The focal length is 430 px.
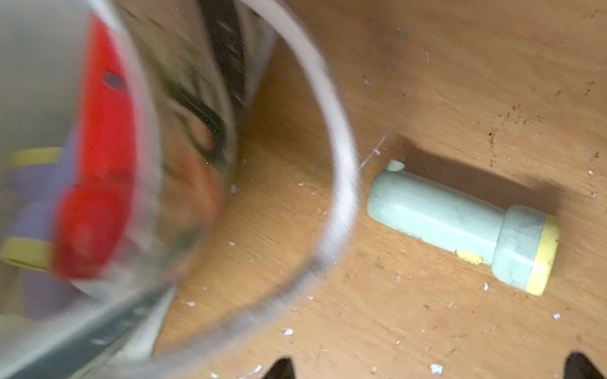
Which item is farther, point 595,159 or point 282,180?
point 282,180

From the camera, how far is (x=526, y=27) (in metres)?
0.283

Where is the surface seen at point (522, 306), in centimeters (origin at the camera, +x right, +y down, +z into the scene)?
(13.9, 7.0, 25.9)

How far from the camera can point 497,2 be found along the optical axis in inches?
11.60

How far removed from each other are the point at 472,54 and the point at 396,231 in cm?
13.5

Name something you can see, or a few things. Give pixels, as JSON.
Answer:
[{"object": "lilac flashlight", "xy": [39, 186]}]

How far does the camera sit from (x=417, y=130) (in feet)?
0.992

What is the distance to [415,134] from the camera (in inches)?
11.90

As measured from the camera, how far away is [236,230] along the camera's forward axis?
343mm

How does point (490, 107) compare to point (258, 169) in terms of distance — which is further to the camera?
point (258, 169)

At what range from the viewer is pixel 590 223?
249 millimetres

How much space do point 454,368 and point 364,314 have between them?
6.6 cm

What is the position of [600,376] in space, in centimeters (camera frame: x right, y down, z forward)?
(6.0, 3.6, 7.9)

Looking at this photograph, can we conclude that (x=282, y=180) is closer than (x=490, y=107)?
No

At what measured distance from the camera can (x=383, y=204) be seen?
0.274 metres

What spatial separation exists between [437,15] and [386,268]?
18.3cm

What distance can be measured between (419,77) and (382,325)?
0.545 feet

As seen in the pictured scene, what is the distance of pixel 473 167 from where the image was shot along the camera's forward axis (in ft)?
0.929
